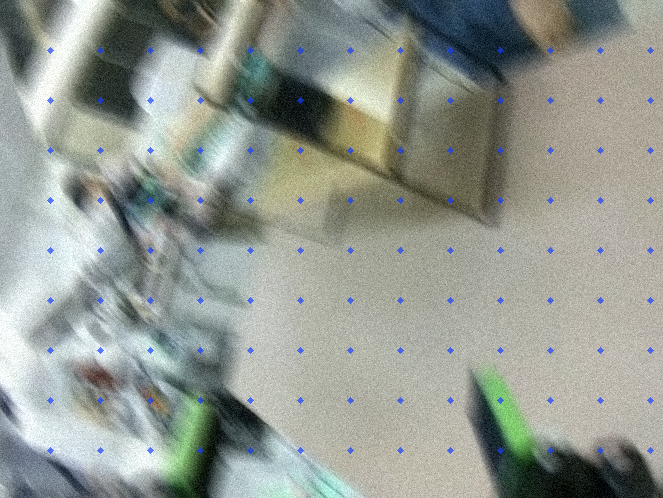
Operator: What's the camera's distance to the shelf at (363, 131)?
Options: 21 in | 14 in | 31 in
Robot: 21 in
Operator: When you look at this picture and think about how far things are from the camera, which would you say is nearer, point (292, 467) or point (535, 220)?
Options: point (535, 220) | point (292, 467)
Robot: point (535, 220)
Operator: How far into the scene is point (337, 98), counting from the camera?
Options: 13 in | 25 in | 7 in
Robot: 25 in
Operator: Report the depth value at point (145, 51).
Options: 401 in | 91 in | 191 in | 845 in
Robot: 191 in
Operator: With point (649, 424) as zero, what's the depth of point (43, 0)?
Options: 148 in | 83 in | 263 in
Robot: 148 in
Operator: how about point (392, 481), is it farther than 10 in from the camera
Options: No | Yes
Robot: Yes
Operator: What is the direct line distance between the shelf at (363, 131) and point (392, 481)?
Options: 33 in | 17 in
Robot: 17 in
